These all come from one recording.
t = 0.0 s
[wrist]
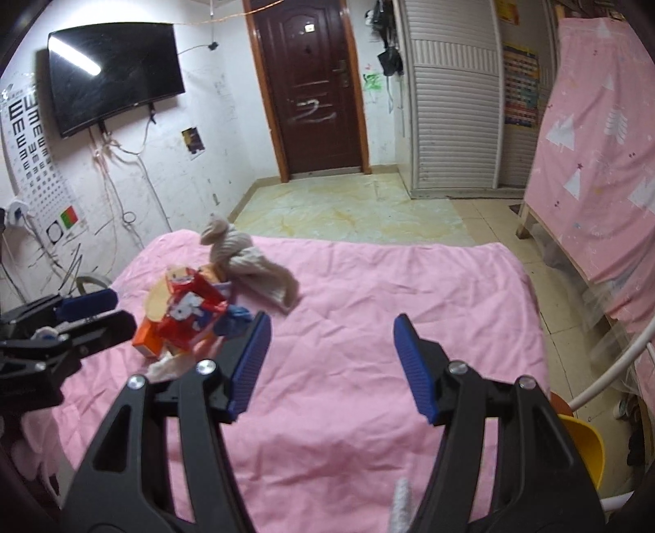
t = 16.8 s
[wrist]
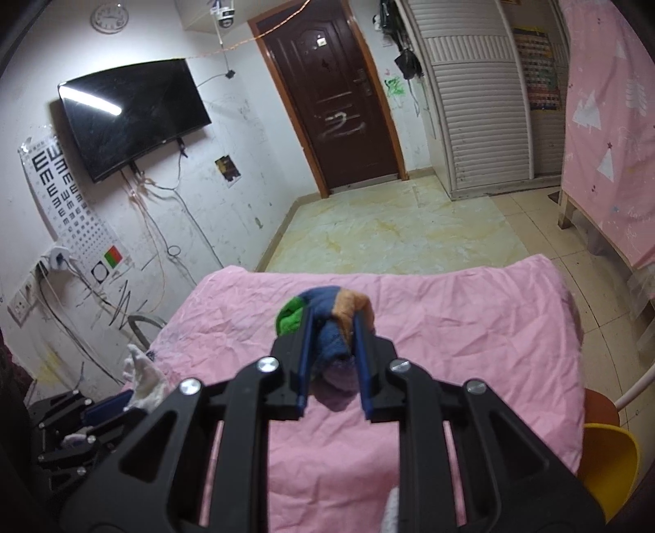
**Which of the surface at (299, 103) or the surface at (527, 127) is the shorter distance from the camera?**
The surface at (527, 127).

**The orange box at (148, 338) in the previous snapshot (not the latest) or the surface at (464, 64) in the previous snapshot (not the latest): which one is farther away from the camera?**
The surface at (464, 64) in the previous snapshot (not the latest).

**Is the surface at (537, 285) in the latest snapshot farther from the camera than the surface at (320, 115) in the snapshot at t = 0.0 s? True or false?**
False.

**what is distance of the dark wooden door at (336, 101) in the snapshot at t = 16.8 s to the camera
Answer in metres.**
Approximately 2.01m.

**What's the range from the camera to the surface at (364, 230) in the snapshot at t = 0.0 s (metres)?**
Approximately 1.66m.

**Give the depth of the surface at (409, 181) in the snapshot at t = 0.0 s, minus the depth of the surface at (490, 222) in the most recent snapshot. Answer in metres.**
0.43m.

